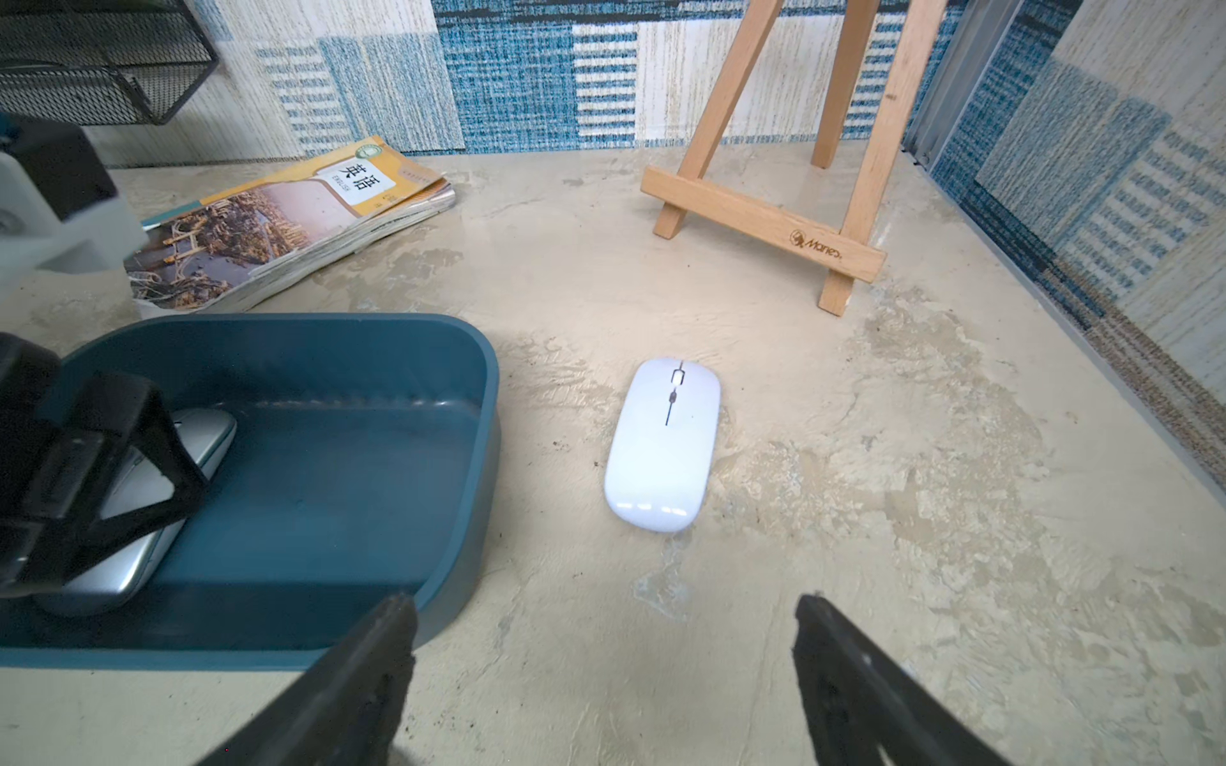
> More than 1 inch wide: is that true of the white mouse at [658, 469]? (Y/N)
Y
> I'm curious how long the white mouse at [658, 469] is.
The span of the white mouse at [658, 469] along its longest direction is 4 inches.
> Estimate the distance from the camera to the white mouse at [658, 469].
The white mouse at [658, 469] is at a depth of 9 inches.
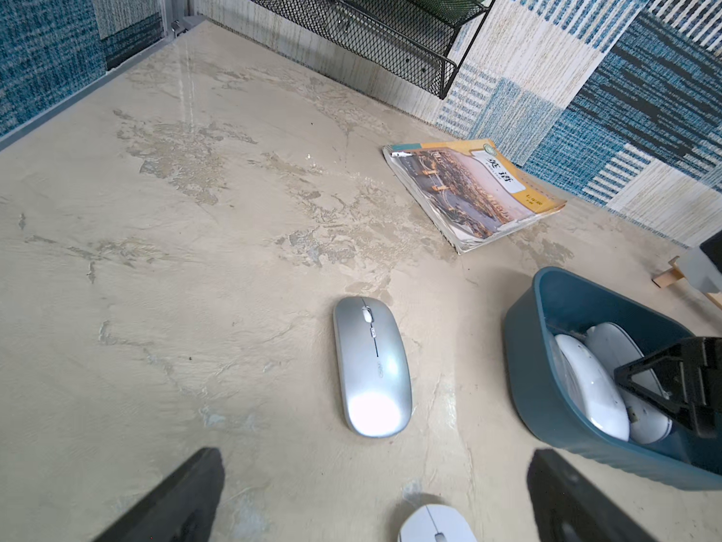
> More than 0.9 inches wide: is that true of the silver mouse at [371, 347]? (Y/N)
Y
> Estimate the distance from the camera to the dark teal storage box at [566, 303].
The dark teal storage box at [566, 303] is at a depth of 14 inches.
